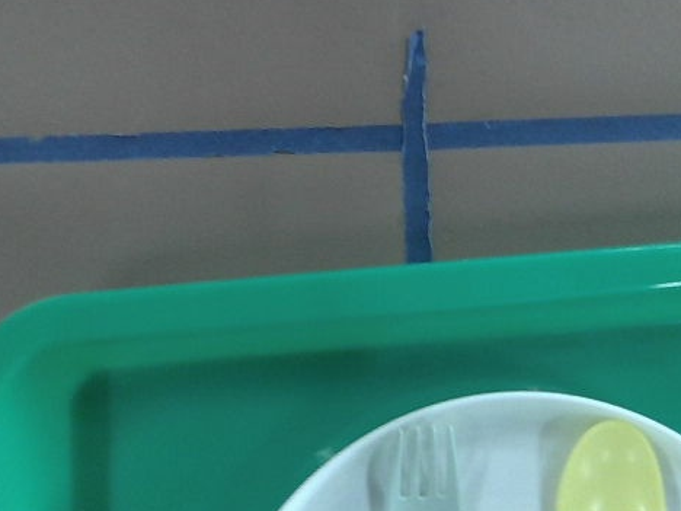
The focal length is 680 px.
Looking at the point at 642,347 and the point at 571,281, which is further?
the point at 642,347

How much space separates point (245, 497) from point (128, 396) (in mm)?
51

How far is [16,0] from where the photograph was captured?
251mm

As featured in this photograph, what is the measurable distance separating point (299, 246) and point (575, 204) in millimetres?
101

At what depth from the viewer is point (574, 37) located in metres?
0.247

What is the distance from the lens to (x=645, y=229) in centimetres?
24.0

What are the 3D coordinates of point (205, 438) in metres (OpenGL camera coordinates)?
(-0.045, -0.061, -0.231)

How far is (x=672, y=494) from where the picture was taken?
0.218 m

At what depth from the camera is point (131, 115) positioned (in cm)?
24.6

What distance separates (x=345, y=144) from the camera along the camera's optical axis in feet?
0.803

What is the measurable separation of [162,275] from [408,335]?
0.291ft

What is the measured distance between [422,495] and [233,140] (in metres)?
0.138

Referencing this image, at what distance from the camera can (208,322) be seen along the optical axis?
0.204 metres

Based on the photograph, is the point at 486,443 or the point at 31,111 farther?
the point at 31,111

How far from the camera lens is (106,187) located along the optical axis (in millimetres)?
244

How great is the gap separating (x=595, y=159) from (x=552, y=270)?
61 millimetres

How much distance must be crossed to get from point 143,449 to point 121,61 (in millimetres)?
137

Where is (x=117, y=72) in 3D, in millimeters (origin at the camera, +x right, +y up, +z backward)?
(-82, 67, -248)

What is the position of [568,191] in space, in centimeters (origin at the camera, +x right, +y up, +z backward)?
(8.3, 2.3, -24.2)

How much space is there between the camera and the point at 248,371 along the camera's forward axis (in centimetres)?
23.4
